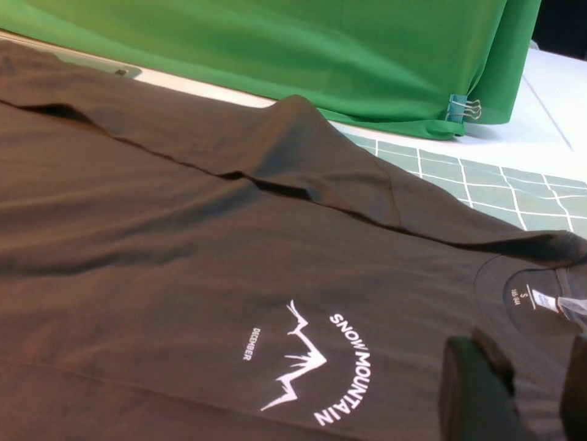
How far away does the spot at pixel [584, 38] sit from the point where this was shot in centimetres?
132.3 centimeters, roughly.
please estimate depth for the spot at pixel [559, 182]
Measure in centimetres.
Close to 57.6 centimeters.
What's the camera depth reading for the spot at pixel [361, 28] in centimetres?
That's 61.4 centimeters.
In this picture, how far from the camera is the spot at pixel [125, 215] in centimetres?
It's about 39.7 centimeters away.
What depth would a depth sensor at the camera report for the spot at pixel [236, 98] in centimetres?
Roughly 64.5 centimeters.
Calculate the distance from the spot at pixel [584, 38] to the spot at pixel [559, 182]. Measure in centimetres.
About 94.7 centimeters.
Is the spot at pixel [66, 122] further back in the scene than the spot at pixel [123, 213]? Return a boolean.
True
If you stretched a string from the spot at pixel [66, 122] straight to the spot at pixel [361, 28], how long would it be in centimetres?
approx 32.1 centimeters
